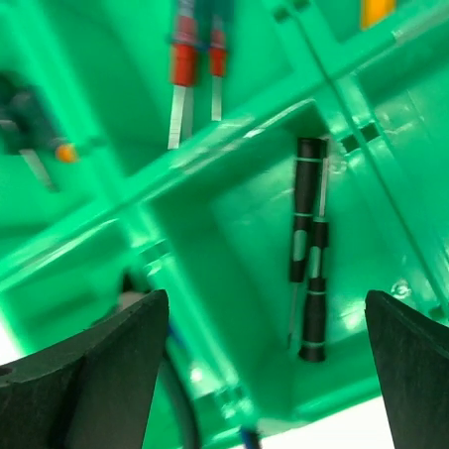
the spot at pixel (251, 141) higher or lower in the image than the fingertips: Higher
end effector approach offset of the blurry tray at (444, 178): 0.105 metres
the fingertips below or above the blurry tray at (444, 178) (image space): Below
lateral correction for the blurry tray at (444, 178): Right
